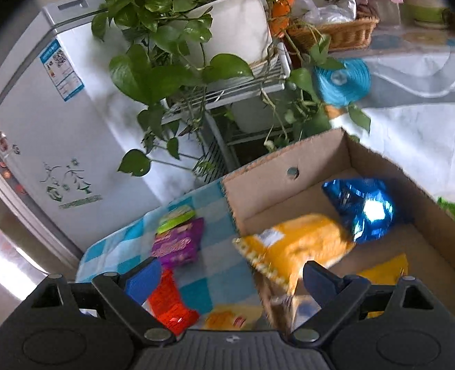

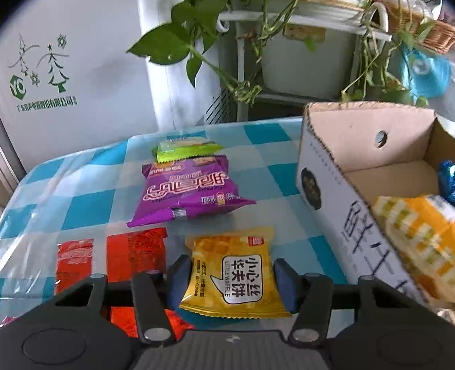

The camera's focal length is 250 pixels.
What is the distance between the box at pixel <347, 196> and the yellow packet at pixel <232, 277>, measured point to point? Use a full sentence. Measured in 3D, the distance from the box at pixel <347, 196> to the yellow packet at pixel <232, 277> is 3.5 inches.
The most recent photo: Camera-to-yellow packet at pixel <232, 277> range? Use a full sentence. The distance from the camera to the yellow packet at pixel <232, 277> is 5.1 inches.
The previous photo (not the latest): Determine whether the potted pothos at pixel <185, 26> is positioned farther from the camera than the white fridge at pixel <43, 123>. No.
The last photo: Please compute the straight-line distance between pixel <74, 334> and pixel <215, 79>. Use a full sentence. Taking depth into account, pixel <74, 334> and pixel <215, 79> are 22.3 inches apart.
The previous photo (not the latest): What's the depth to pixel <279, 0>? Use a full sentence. From where the picture was taken, pixel <279, 0> is about 15.2 inches away.
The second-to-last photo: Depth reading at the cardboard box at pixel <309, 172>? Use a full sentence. The z-distance from the camera to the cardboard box at pixel <309, 172> is 13.9 inches.
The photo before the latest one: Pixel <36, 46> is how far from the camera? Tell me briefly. The z-distance from the camera to pixel <36, 46> is 12.3 inches.
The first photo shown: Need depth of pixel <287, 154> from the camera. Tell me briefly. The depth of pixel <287, 154> is 13.3 inches.
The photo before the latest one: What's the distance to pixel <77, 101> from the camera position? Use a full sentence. From the look of it, pixel <77, 101> is 15.2 inches from the camera.
